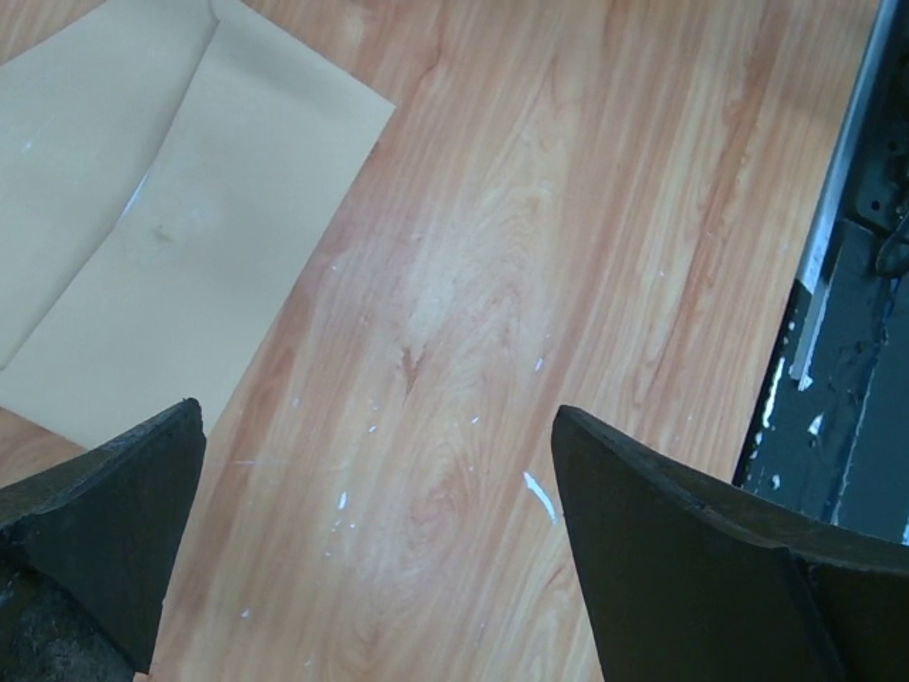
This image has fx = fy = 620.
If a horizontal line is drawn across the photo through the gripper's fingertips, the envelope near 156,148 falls above it.
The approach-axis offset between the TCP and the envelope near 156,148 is 0.175 metres.
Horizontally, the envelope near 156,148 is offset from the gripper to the left.
